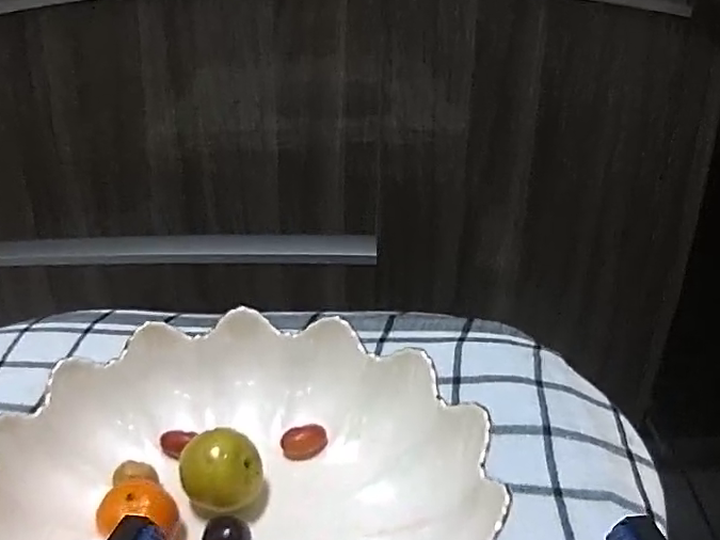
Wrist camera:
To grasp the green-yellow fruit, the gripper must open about 4.6 cm.
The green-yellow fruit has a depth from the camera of 34.3 cm.
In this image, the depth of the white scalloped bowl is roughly 36.4 cm.
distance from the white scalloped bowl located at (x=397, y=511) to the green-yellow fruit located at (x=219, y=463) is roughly 10.3 cm
